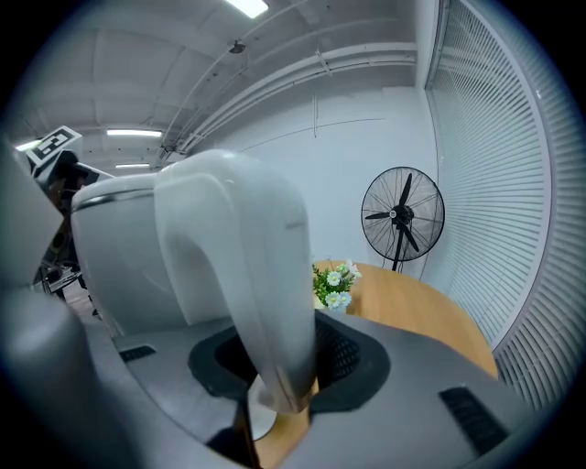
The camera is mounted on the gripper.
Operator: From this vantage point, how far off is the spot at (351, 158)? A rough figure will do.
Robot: 55 inches.
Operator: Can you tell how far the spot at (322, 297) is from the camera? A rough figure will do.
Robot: 14 inches.
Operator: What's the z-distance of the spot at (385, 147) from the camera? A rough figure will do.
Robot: 46 inches.
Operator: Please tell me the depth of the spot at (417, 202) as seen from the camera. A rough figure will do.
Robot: 32 inches.
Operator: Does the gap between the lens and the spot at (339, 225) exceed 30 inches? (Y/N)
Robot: Y.
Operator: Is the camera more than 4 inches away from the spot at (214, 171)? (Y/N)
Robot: N.
